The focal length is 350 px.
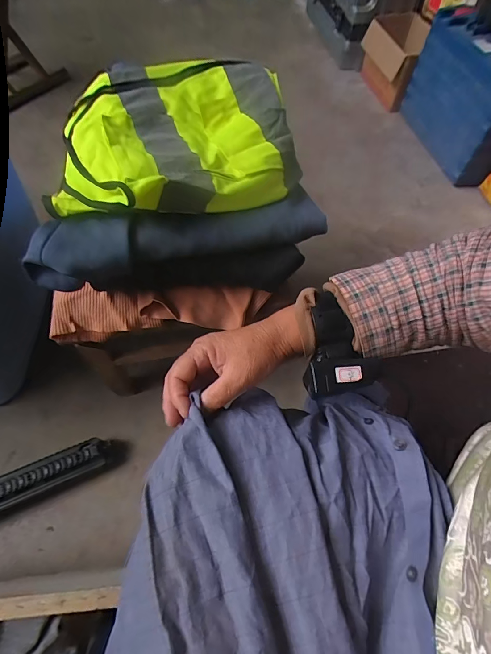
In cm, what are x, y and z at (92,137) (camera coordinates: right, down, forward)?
(-17.9, -22.2, 41.1)

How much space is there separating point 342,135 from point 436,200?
0.44m

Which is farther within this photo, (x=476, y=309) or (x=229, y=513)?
(x=476, y=309)

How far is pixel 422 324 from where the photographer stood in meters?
0.33

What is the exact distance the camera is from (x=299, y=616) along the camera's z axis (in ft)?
0.81

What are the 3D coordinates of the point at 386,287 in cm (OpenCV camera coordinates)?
(13.2, -3.7, 32.9)

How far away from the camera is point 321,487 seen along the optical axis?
0.29 metres

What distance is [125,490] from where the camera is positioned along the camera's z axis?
2.199 feet

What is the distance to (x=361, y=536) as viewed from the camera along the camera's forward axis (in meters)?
0.29

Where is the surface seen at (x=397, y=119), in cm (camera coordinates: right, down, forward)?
(58.0, -78.9, 133.5)

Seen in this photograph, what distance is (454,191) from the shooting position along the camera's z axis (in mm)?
1146

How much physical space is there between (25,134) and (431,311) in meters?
1.50

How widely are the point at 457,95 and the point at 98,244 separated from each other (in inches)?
47.19

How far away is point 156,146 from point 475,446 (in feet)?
1.59

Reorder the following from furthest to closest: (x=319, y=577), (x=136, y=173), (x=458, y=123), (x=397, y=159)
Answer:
(x=397, y=159)
(x=458, y=123)
(x=136, y=173)
(x=319, y=577)

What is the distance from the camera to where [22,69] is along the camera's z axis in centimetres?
136.6

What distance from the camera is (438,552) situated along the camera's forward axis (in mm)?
267

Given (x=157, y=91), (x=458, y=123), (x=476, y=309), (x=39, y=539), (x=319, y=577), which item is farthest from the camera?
(x=458, y=123)

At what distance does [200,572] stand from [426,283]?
0.986 ft

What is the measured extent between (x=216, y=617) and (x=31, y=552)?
54.8 centimetres

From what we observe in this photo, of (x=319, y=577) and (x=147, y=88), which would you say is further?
(x=147, y=88)

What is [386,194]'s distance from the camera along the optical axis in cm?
114.2

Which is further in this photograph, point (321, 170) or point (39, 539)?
point (321, 170)
